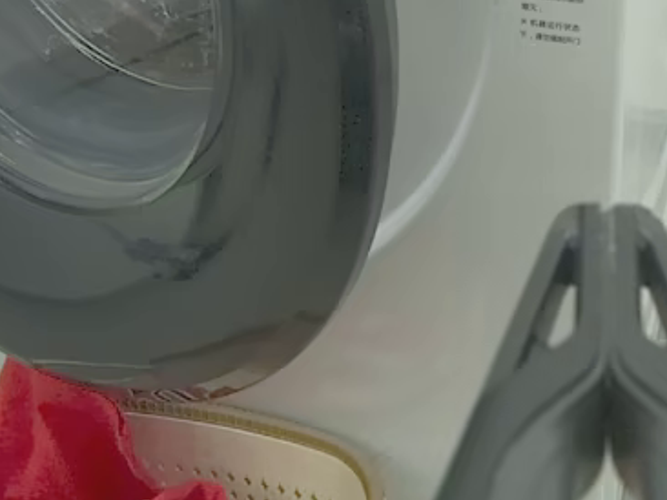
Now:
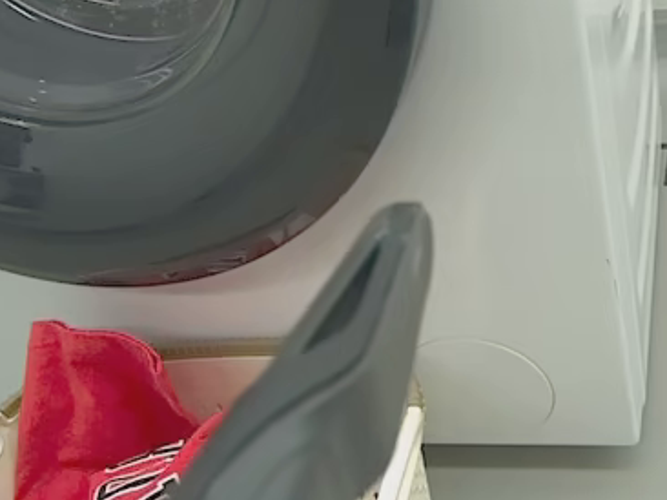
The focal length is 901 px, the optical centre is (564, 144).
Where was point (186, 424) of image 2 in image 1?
[144, 487]
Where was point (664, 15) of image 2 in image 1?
out of view
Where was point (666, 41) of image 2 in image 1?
out of view
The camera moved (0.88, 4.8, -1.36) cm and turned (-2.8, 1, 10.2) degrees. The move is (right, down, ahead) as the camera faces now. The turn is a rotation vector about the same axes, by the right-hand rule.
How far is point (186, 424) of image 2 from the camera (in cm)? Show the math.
Same point in image 1: (144, 487)
Lens distortion: small
Corrected for the turn = (144, 487) rotated by (2.8, -1, -10.2) degrees = (196, 509)
Shift in y = 509 − 424 = 85 px
Pixels from centre = 509 − 144 = 365 px
Depth = (focal length × move down − pixels from centre × move ahead) ÷ shift = (901 × 4.8 − 365 × (-1.36)) ÷ 85 = (4324.8 − (-496.4)) ÷ 85 = 4821.2 ÷ 85 = 56.7 cm
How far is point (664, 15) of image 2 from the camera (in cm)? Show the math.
Same point in image 1: out of view, so can't triangulate
Depth ≈ 111.1 cm
